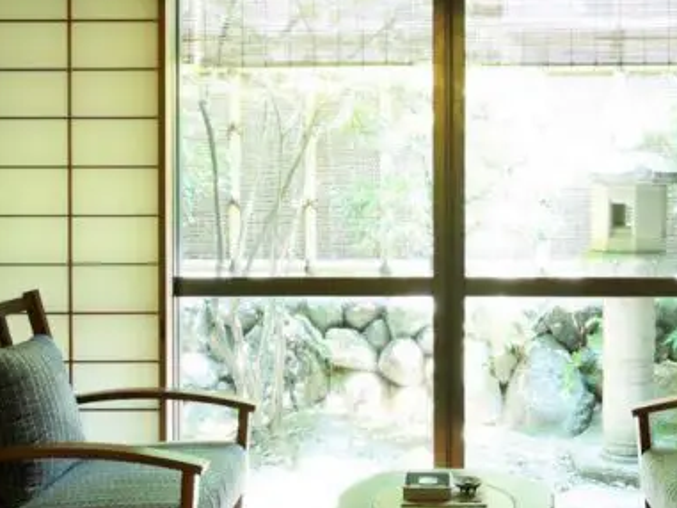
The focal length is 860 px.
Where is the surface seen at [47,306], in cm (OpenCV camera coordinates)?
(-120, 21, 378)

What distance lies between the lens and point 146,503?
2.65 meters

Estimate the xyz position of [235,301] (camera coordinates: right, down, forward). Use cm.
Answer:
(-43, 20, 379)

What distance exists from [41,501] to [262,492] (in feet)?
4.20

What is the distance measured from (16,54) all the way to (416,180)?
1.74 m

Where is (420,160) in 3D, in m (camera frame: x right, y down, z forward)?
(0.35, -0.39, 3.60)

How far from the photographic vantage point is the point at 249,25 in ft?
12.0

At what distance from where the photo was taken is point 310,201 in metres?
3.67

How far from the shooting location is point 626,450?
3.69 metres

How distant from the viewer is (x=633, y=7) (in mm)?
3451

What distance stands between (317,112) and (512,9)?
930 mm

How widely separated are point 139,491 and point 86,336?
1179mm

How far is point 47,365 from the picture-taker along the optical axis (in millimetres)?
3029

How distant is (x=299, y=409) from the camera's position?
388 cm

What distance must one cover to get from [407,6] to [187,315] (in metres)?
1.62

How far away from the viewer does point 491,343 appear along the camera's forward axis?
12.0 ft

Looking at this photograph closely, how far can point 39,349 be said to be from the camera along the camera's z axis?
10.1 feet

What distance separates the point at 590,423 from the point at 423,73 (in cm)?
170
